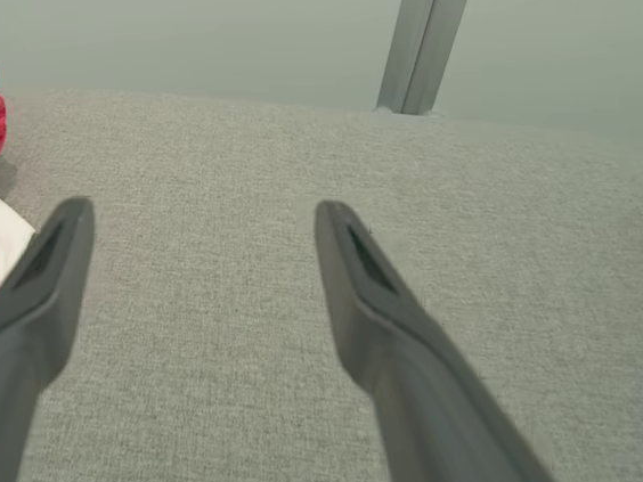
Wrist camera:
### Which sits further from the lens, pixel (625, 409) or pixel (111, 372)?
Pixel (625, 409).

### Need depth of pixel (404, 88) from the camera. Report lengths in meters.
0.766 meters.

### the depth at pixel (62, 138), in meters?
0.342 meters.

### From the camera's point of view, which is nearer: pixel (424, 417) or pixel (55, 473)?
Pixel (424, 417).

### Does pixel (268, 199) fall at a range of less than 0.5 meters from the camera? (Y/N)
Y.

